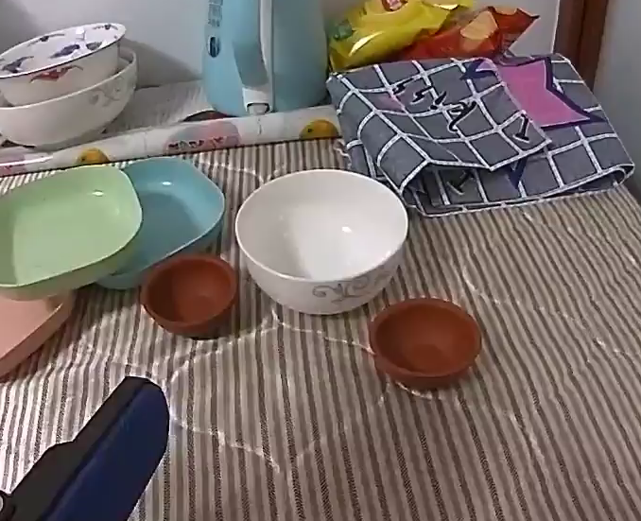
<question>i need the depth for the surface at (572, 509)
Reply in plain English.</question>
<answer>From the viewpoint of this photo, the surface at (572, 509) is 29.5cm away.</answer>
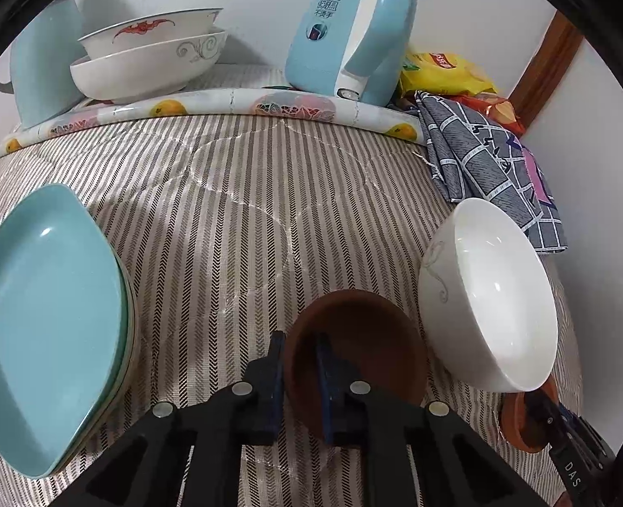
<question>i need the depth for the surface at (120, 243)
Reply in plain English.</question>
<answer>From the viewpoint of this photo, the surface at (120, 243) is 13.0cm away.</answer>
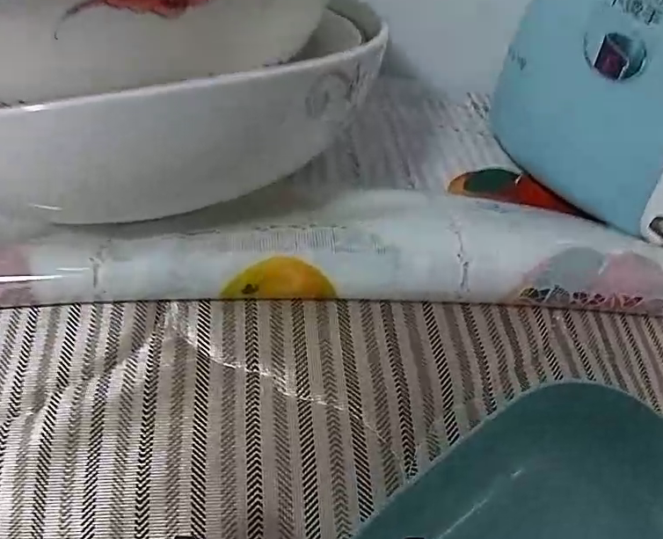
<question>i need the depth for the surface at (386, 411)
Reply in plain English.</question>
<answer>From the viewpoint of this photo, the surface at (386, 411) is 16.5cm away.</answer>
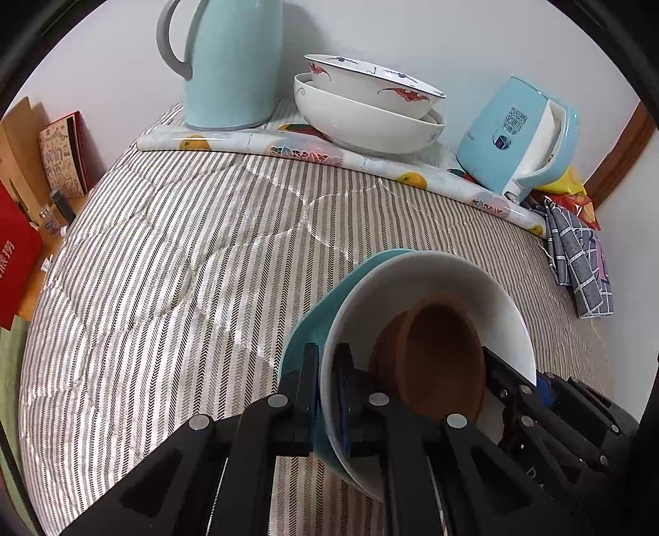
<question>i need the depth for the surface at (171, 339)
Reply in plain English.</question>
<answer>From the viewpoint of this photo, the surface at (171, 339) is 14.3cm away.</answer>
